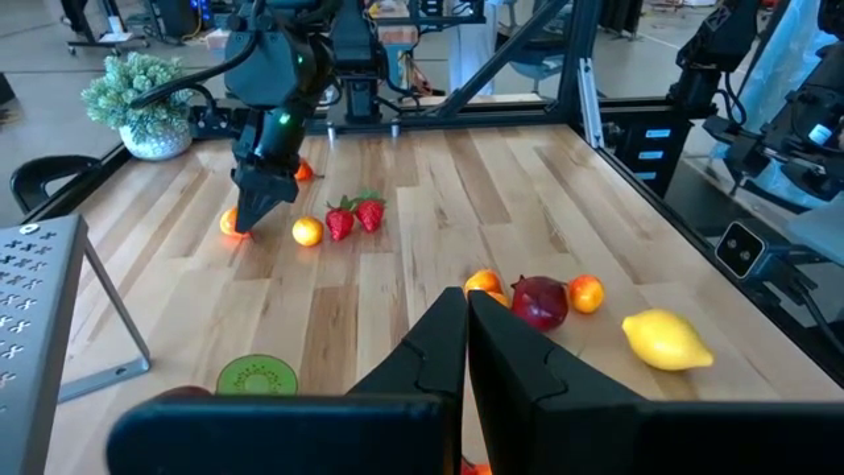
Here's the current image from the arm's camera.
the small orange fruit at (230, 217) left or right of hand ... Left.
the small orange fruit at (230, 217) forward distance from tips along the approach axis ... 14 inches.
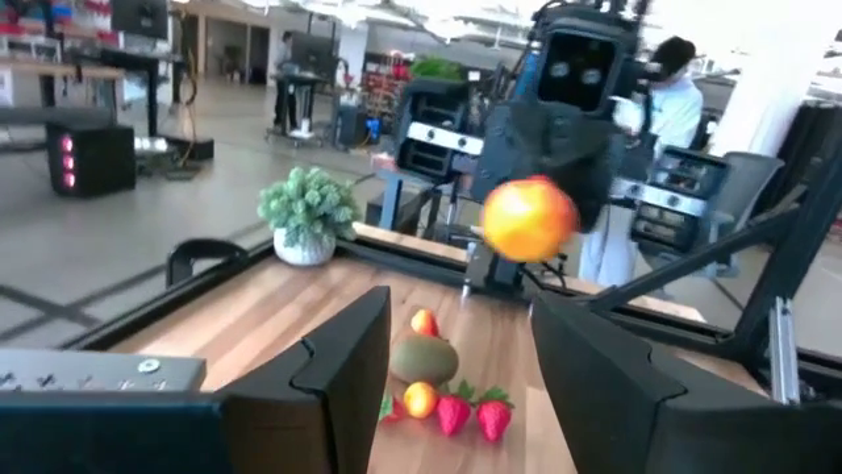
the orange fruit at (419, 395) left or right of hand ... Left.
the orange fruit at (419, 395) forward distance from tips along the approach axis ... 9 inches.
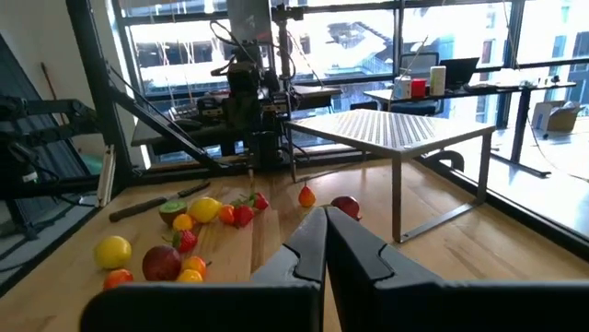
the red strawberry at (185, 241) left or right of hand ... Left.
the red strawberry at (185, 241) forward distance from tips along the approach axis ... 11 inches.
